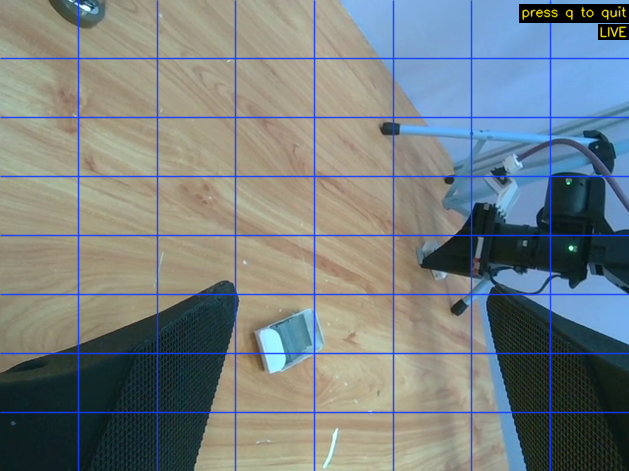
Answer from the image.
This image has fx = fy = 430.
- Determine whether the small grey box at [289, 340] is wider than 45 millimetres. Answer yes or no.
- No.
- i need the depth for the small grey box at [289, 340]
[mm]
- About 307 millimetres from the camera.
